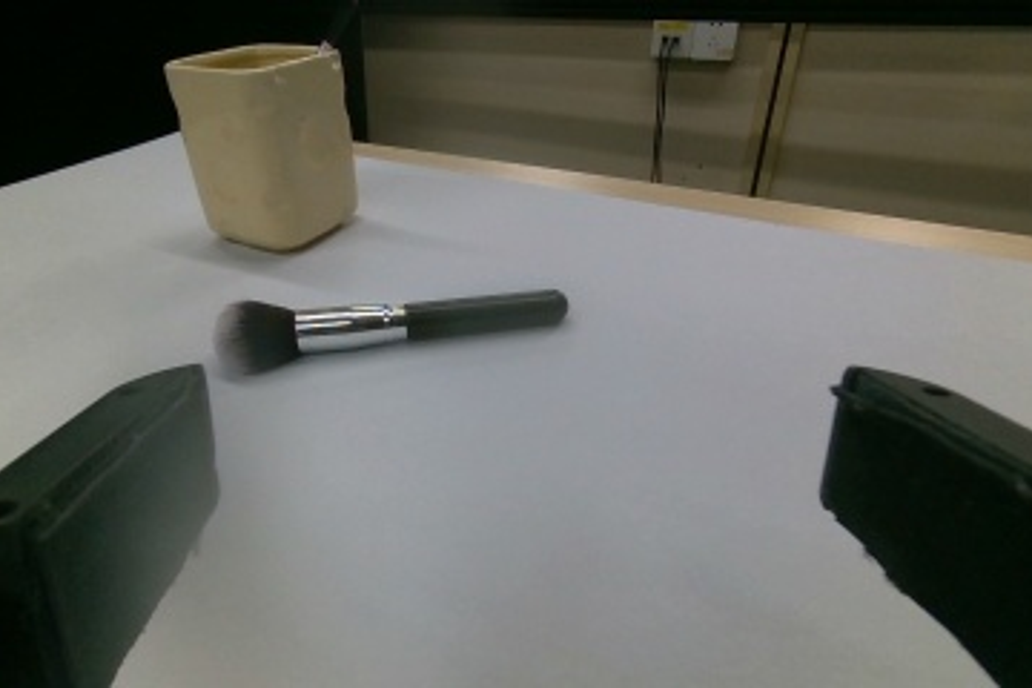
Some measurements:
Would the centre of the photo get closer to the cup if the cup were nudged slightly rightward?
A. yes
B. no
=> A. yes
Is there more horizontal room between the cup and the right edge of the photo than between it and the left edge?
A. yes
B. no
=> A. yes
